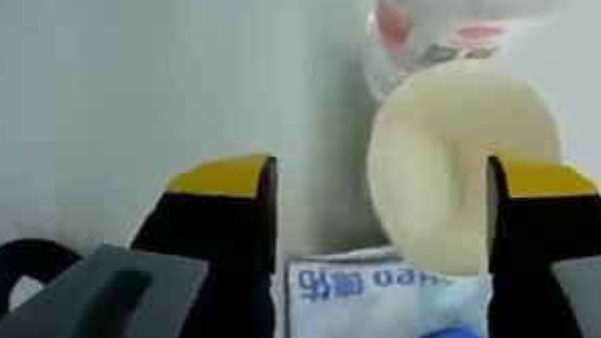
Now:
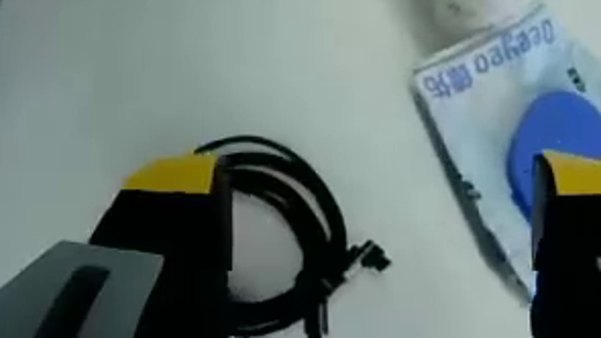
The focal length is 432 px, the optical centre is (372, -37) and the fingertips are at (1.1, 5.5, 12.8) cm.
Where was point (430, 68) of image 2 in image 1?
[313, 263]
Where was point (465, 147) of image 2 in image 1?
out of view
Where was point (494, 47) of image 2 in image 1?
[405, 268]
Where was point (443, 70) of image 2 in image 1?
[328, 271]
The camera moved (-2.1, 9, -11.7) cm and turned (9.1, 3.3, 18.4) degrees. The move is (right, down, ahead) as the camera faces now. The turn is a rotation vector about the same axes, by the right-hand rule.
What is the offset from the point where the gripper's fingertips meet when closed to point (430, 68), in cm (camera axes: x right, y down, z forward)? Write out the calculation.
Match in image 1: (313, 263)
Lens distortion: too large to triangulate
Estimated depth ≈ 24.4 cm
Right of the camera ≈ 3.4 cm
Down from the camera ≈ 6.1 cm
Offset = (right, down, depth) - fingertips = (3.4, 6.1, 24.4) - (1.1, 5.5, 12.8) = (2.3, 0.6, 11.6) cm
Between the fingers? no
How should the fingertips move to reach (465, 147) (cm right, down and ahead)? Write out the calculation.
Match in image 1: out of view, so can't triangulate
Estimated depth ≈ 21.1 cm
Right of the camera ≈ 5.0 cm
Down from the camera ≈ 9.8 cm
Offset = (right, down, depth) - fingertips = (5.0, 9.8, 21.1) - (1.1, 5.5, 12.8) = (3.9, 4.3, 8.3) cm
Between the fingers? no
